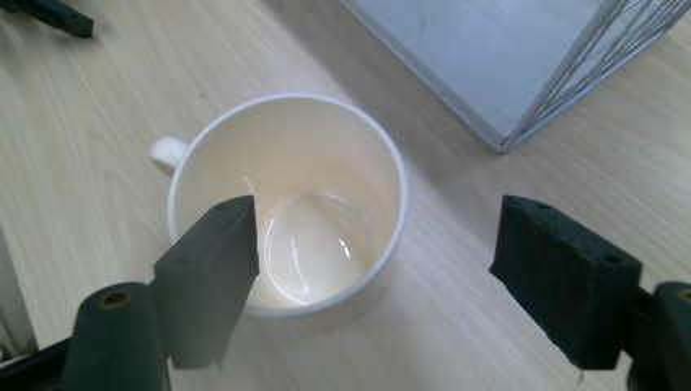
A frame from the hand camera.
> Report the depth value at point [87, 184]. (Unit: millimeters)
The camera is 230 mm from point [87, 184].
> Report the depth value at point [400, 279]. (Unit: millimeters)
The camera is 196 mm from point [400, 279].
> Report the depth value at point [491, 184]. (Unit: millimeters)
The camera is 214 mm from point [491, 184].
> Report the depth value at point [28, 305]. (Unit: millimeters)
The camera is 203 mm from point [28, 305].
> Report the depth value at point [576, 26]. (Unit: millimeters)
The camera is 234 mm from point [576, 26].
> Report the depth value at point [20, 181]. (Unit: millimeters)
The camera is 234 mm from point [20, 181].
